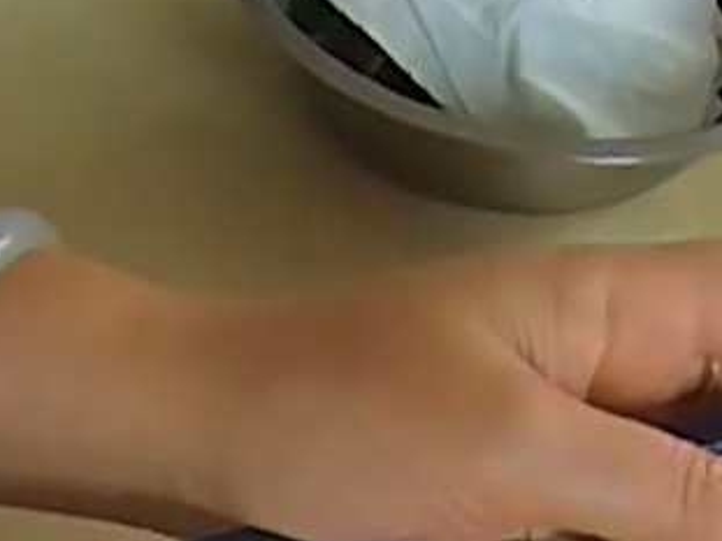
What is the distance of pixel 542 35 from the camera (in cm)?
36.9

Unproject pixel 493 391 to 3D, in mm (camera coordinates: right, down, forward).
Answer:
(21, 19, 214)

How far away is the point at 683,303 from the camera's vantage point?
23.9cm

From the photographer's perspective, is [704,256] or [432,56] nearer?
[704,256]

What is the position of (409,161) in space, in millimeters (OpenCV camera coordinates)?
(13, -30, 368)

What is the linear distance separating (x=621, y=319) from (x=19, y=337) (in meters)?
0.11

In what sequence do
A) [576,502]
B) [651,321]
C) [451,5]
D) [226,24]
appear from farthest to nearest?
[226,24], [451,5], [651,321], [576,502]

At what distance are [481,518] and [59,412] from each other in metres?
0.08

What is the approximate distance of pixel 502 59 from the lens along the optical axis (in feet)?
1.21

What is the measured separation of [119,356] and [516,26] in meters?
0.17

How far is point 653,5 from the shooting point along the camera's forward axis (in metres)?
0.39

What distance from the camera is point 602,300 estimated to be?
0.23 meters

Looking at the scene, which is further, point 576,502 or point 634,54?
point 634,54

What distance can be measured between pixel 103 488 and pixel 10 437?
0.02 meters

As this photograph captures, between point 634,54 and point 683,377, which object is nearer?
point 683,377

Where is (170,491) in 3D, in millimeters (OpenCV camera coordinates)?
(-35, 40, 241)

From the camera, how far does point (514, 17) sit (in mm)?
365

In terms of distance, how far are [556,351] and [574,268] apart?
0.02 metres

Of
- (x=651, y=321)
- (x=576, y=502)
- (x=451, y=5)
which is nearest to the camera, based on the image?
(x=576, y=502)

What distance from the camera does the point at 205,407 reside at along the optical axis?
9.20 inches

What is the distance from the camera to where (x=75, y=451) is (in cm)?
24.4

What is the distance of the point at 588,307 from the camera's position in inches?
9.10

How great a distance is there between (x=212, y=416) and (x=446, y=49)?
0.17 m
